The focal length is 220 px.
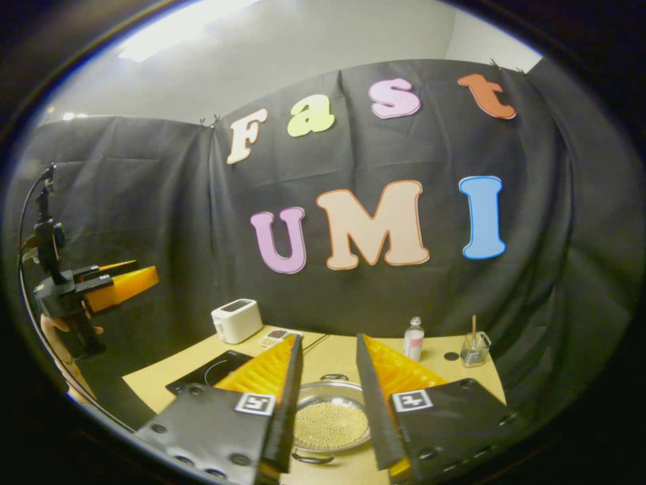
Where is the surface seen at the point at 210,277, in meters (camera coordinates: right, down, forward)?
(-0.594, 0.208, 1.019)

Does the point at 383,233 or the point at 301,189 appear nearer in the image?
the point at 383,233

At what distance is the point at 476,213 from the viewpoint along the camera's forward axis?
565 millimetres

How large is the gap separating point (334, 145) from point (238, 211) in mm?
550

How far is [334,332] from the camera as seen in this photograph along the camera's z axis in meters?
0.84

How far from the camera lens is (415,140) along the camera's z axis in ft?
2.01

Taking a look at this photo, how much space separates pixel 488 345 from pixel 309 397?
541 millimetres

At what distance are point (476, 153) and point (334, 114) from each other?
55.3cm

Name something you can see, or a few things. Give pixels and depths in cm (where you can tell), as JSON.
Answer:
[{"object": "pot", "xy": [330, 422]}, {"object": "table", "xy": [331, 360], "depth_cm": 64.5}]

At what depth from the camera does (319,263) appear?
81.9cm

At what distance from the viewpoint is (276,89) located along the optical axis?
2.640 feet

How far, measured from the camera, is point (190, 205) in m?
0.93

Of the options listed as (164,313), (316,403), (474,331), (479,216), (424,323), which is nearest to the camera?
(316,403)

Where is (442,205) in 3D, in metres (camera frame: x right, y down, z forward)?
(0.384, -0.137, 0.610)

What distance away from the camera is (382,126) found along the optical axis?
65.1 centimetres

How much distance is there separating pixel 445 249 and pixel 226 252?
38.48 inches

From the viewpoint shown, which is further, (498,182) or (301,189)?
(301,189)

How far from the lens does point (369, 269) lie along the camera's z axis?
742 millimetres
